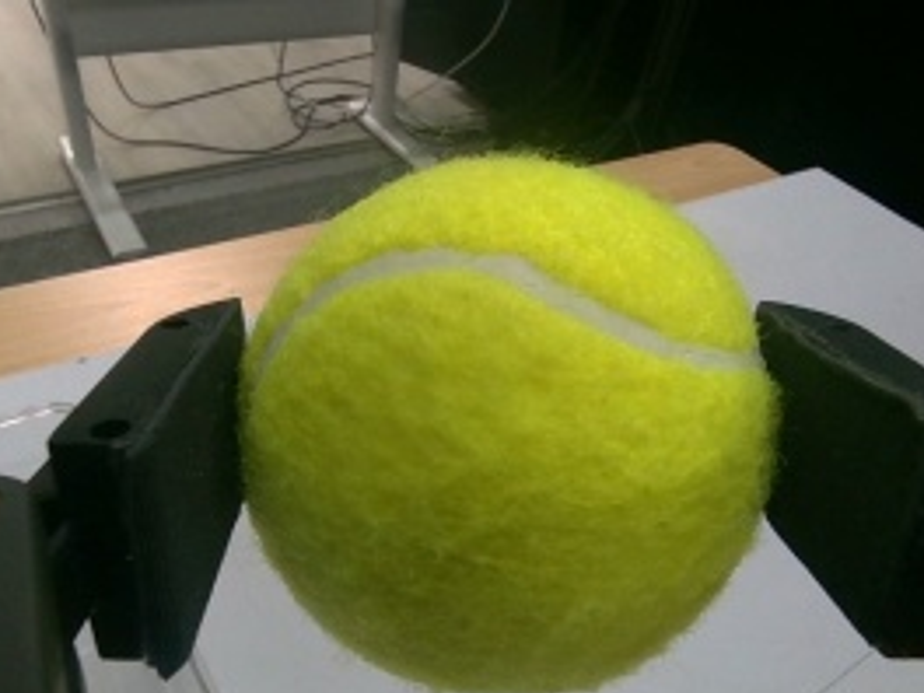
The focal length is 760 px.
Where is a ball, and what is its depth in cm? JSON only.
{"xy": [509, 421], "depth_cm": 8.0}
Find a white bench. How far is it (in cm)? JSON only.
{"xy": [827, 278], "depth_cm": 52.0}
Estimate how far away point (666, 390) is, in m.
0.083
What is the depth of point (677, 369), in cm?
8.4
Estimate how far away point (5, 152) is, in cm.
183.1
